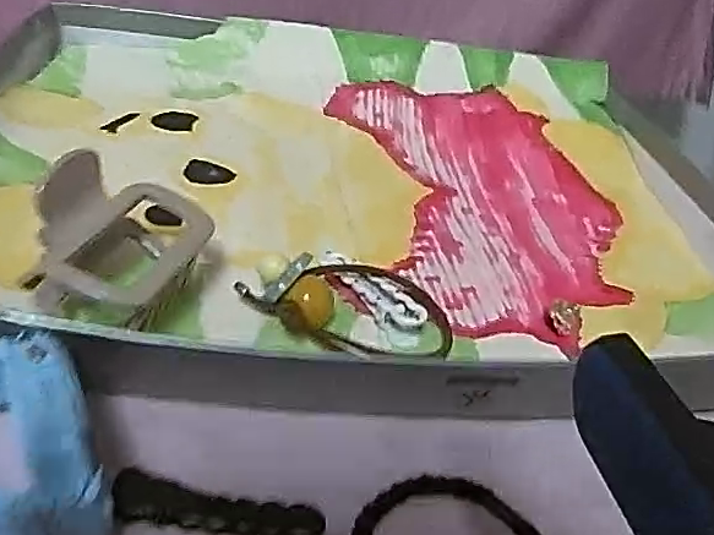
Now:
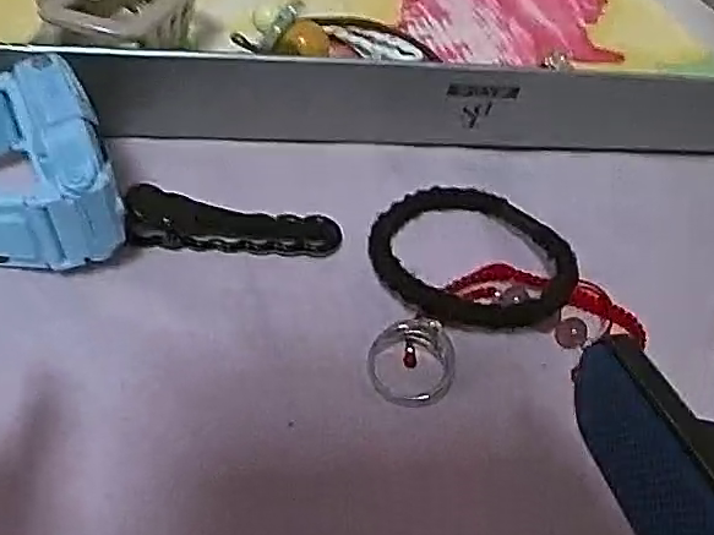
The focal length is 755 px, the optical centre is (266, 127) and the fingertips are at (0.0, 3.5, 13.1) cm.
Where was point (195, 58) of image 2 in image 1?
[192, 347]
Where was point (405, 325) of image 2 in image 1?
out of view
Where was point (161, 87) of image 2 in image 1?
[156, 363]
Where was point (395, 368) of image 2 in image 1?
out of view
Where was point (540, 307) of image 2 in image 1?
out of view
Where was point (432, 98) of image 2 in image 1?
[431, 386]
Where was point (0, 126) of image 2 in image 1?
out of view
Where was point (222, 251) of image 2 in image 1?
[206, 534]
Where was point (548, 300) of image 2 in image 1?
out of view
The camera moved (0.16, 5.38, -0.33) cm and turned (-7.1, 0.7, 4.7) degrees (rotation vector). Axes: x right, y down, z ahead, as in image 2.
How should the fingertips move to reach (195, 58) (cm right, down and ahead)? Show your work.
Same point in image 1: (192, 347)
Lens distortion: small
With the camera's turn undone = (192, 347) rotated by (7.1, -0.7, -4.7) degrees = (199, 254)
Disparity in y = 254 − 58 = 196 px
Pixels from centre = 254 − 127 = 127 px
Depth = (focal length × move down − pixels from centre × move ahead) / disparity = (755 × 5.38 − 127 × (-0.33)) / 196 = (4061.9 − (-41.91)) / 196 = 4103.81 / 196 = 20.9 cm
Right of the camera = (x − centre x) × depth / focal length = (195 − 266) × 20.9 / 755 = -2.0 cm
Down from the camera = (y − centre y) × depth / focal length = (58 − 127) × 20.9 / 755 = -1.9 cm
From the fingertips = (right, down, depth) − fingertips = (-2.0, -1.9, 20.9) − (0.0, 3.5, 13.1) = (-2.0, -5.4, 7.8) cm
Would closing now pinch that exact spot? no
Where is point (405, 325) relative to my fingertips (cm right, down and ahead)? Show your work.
Same point in image 1: out of view, so can't triangulate
Estimated depth ≈ 17.5 cm
Right of the camera = (x − centre x) × depth / focal length = (405 − 266) × 17.5 / 755 = 3.2 cm
Down from the camera = (y − centre y) × depth / focal length = (325 − 127) × 17.5 / 755 = 4.6 cm
From the fingertips = (right, down, depth) − fingertips = (3.2, 4.6, 17.5) − (0.0, 3.5, 13.1) = (3.2, 1.1, 4.4) cm
Would closing now pinch that exact spot? no
